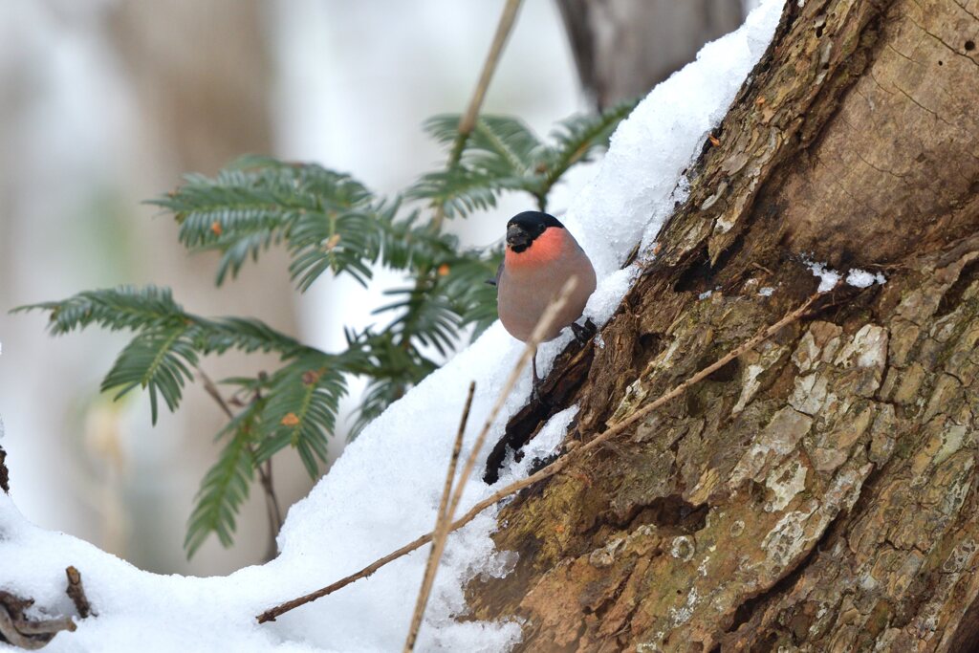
**Question:** Distance, the evergreen branch at (162, 338) to the thin bare twig at (554, 465) in cm? Just the number.
**Answer:** 50.1

**Question:** Give the true size of the thin bare twig at (554, 465) along its longest axis. [cm] Just the number.
**Answer:** 39.3

**Question:** Tell me the distance between the camera and the thin bare twig at (554, 465). [cm] Just the number.
**Answer:** 81.6

**Question:** Which would the camera see as farther away: the bullfinch or the evergreen branch at (162, 338)?
**Answer:** evergreen branch

**Question:** In the real world, how wide is the bullfinch in cm? Just the number.
**Answer:** 6.8

**Question:** How wide do my fingers need to spread to hold the evergreen branch at (162, 338) in cm? Just the number.
**Answer:** 11.9

